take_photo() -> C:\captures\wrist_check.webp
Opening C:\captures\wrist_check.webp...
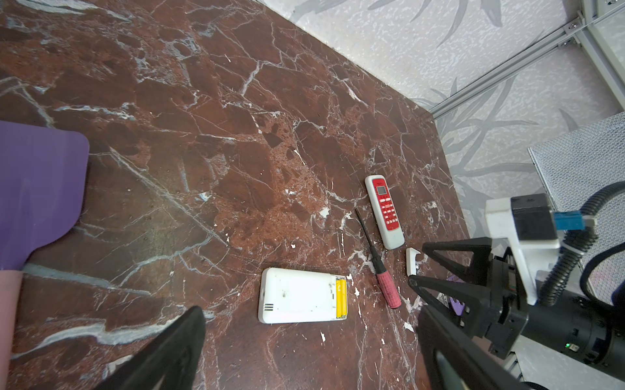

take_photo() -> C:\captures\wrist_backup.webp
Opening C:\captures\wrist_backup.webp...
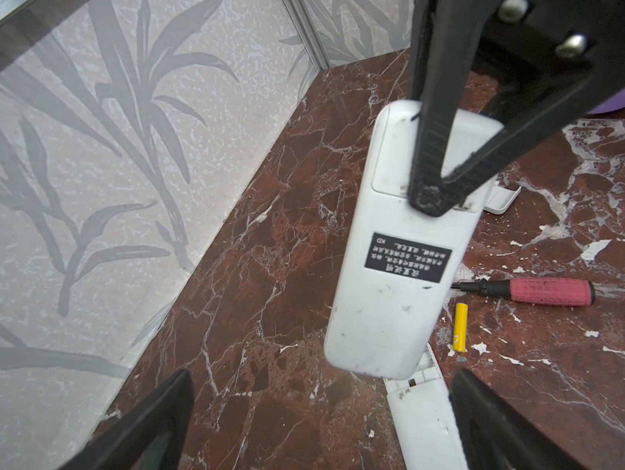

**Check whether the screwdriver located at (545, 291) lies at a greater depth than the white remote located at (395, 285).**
yes

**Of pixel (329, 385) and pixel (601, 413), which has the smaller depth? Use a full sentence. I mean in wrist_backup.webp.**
Of pixel (329, 385) and pixel (601, 413), the camera is closer to pixel (601, 413).

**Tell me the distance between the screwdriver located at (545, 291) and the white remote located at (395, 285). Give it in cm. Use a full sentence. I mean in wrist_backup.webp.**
Taking depth into account, the screwdriver located at (545, 291) and the white remote located at (395, 285) are 18.7 cm apart.

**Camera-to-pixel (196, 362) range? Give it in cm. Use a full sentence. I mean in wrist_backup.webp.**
Along the camera's viewing axis, pixel (196, 362) is 40.7 cm out.

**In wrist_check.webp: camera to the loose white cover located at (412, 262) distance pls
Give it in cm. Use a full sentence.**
The depth of the loose white cover located at (412, 262) is 43.1 cm.

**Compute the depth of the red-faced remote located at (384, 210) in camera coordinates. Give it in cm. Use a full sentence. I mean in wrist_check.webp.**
Relative to the camera, the red-faced remote located at (384, 210) sits at a depth of 41.2 cm.

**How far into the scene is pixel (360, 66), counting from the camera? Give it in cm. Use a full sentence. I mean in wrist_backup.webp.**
The camera sees pixel (360, 66) at a depth of 61.3 cm.

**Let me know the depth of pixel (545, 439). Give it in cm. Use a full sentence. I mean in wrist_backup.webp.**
Pixel (545, 439) appears at a camera distance of 5.9 cm.

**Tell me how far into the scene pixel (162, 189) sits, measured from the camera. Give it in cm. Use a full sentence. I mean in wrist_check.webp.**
Pixel (162, 189) appears at a camera distance of 22.4 cm.

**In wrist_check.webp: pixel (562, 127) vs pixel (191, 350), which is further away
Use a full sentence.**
Of pixel (562, 127) and pixel (191, 350), the camera is farther from pixel (562, 127).

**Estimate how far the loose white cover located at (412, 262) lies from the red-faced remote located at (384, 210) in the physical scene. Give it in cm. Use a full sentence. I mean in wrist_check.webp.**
A string stretched from the red-faced remote located at (384, 210) to the loose white cover located at (412, 262) would measure 11.6 cm.

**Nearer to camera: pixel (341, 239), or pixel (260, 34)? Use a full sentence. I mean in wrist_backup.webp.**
Looking at pixel (341, 239) and pixel (260, 34), what sits nearer the lens is pixel (341, 239).

